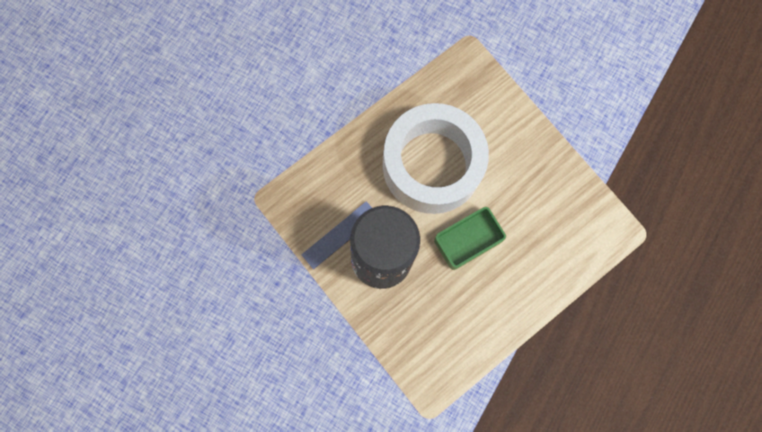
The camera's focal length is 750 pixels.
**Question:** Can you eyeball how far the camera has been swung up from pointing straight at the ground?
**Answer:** about 12 deg

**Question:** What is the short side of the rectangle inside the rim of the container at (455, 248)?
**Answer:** about 0.038 m

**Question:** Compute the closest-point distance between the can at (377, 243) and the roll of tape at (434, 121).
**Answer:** about 0.032 m

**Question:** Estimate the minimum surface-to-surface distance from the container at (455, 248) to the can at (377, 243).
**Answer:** about 0.028 m

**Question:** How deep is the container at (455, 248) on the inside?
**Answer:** about 0.018 m

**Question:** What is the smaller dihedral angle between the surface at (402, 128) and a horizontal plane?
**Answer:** about 1 deg

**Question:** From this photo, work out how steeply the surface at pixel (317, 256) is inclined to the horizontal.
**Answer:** about 0 deg

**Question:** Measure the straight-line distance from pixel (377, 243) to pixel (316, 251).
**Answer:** about 0.134 m

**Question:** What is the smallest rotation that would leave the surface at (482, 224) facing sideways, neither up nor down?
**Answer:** about 90 deg

